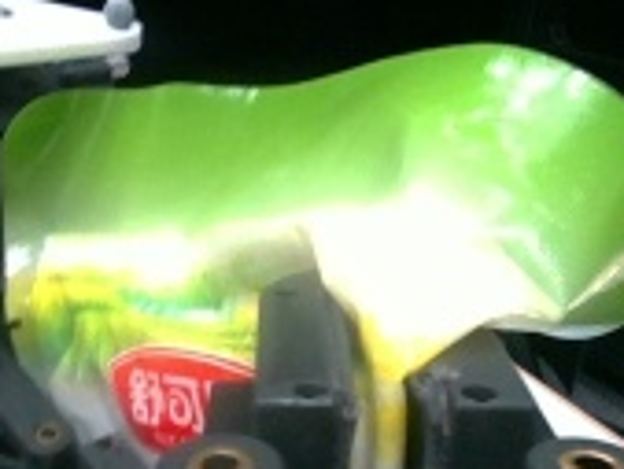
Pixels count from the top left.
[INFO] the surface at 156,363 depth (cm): 11.8
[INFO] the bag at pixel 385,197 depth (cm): 10.7
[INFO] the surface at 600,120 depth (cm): 10.0
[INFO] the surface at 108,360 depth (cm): 13.4
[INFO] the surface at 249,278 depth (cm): 11.2
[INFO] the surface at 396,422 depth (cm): 8.5
